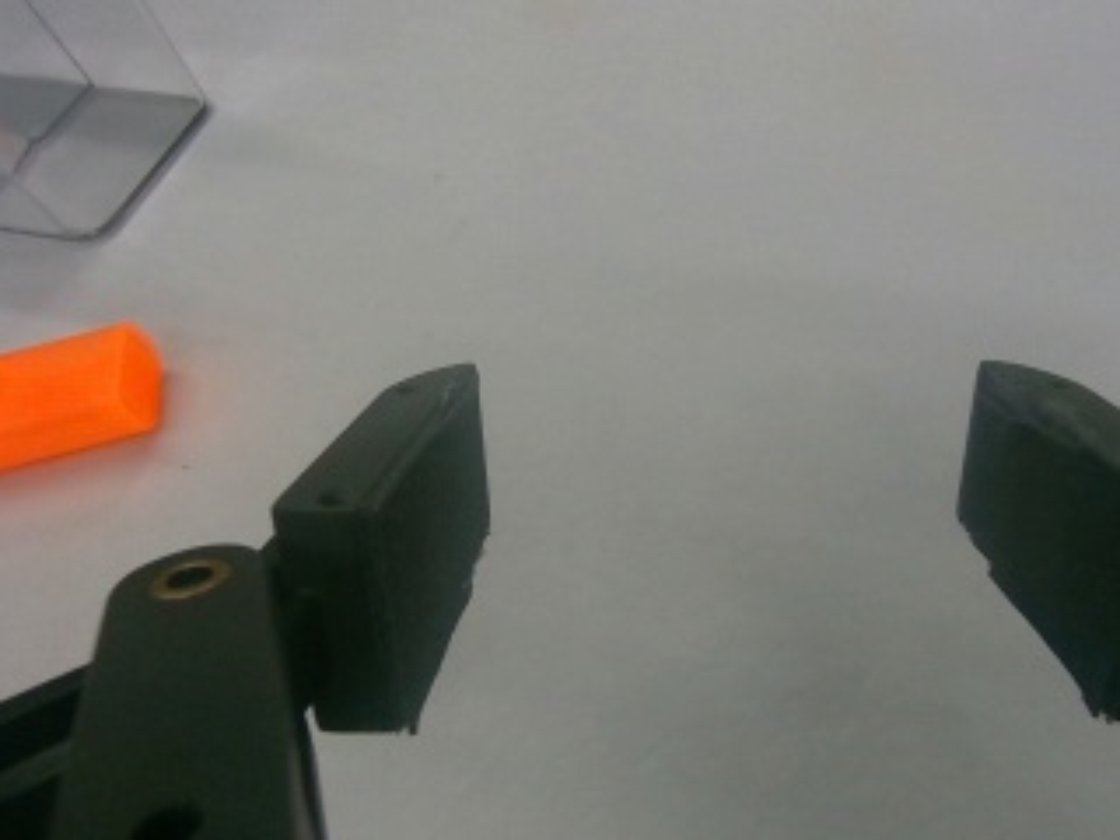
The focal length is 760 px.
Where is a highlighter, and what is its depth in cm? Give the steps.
Position in the image: (40, 414)
Endpoints: (27, 347), (55, 455)
Apparent size = √((55 − 27)² + (455 − 347)²) = 112 px
Real size ≈ 2.3 cm
Distance from the camera = focal length × real size / apparent size = 760 × 2.3 / 112 = 15.6 cm
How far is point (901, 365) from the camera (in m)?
0.159
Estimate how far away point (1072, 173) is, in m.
0.185
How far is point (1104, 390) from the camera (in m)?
0.153
